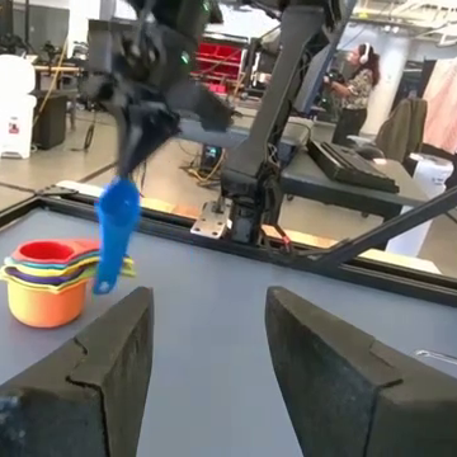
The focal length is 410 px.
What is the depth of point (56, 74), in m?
4.591
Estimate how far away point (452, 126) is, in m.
3.954
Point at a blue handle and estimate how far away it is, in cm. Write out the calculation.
Location: (117, 205)
Edge pixels: (115, 284), (119, 177)
Apparent size = sqrt((119 - 115)**2 + (284 - 177)**2) = 107 px
True size ~ 11.8 cm
Depth = focal length * true size / apparent size = 410 * 11.8 / 107 = 45.2 cm
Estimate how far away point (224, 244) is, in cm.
67.2
